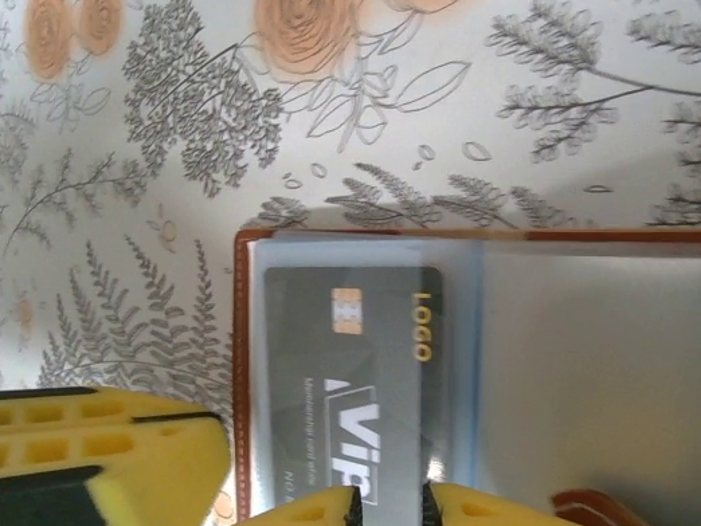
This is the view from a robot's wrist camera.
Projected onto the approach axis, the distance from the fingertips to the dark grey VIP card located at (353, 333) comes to 42 mm.
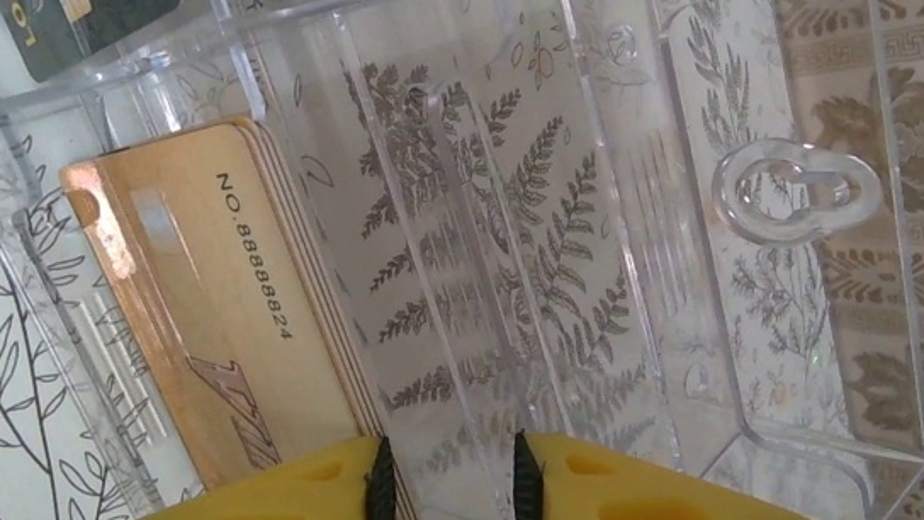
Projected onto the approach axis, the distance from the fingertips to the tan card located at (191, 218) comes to 15 mm.
